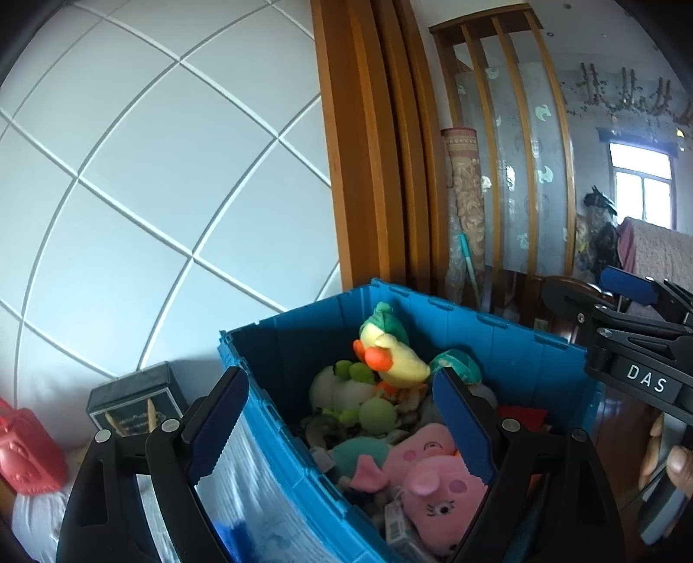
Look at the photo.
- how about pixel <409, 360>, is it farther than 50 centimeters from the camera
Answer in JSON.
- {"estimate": false}
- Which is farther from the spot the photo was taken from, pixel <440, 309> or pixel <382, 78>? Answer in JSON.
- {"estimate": "pixel <382, 78>"}
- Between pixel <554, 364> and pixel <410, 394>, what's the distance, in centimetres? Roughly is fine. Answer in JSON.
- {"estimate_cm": 26}
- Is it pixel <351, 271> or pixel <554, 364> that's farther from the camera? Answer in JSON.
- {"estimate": "pixel <351, 271>"}
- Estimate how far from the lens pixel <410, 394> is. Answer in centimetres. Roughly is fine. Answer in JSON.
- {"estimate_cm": 45}
